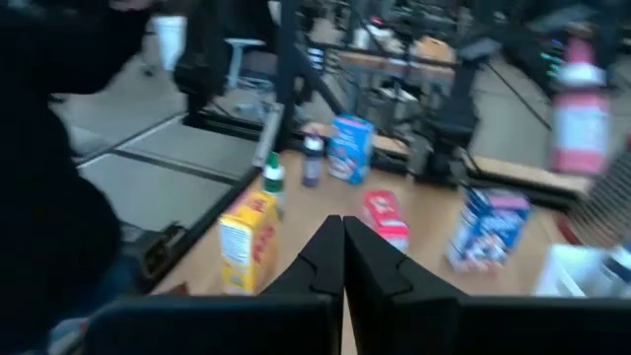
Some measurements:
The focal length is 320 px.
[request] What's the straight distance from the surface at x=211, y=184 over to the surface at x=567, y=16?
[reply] 196.9 cm
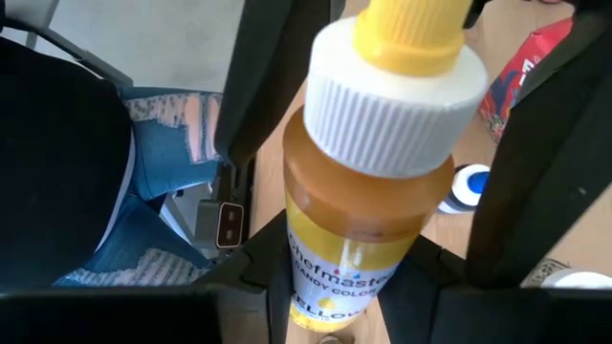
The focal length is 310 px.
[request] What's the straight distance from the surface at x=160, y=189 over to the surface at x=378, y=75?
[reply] 71.7 cm
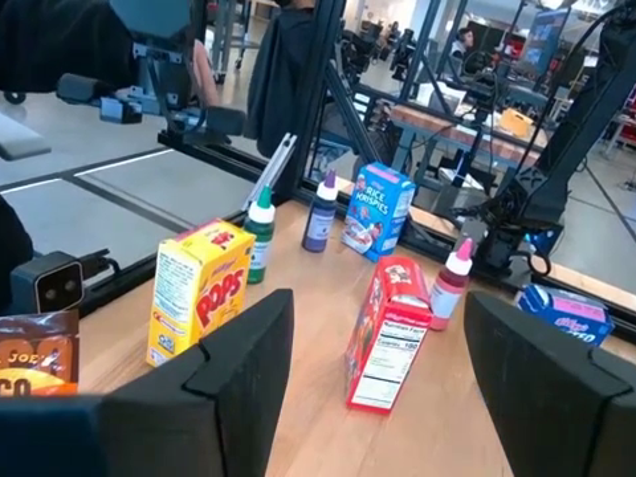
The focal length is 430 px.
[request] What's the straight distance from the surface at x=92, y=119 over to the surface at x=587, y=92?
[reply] 334.8 cm
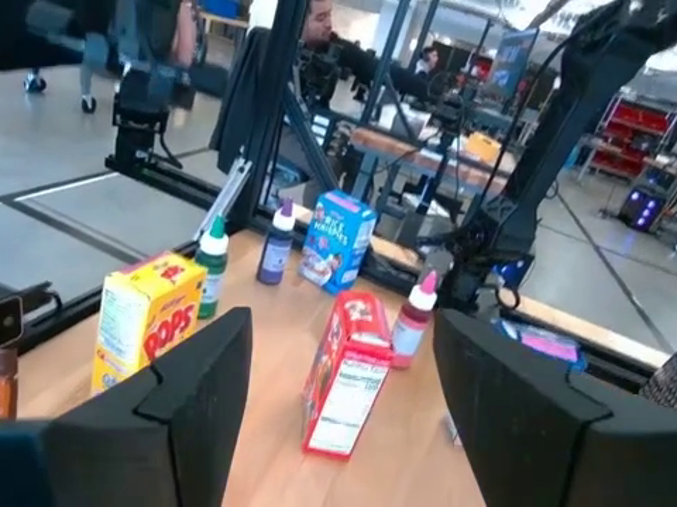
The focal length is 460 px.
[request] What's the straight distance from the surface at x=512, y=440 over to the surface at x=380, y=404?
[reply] 41.0 cm
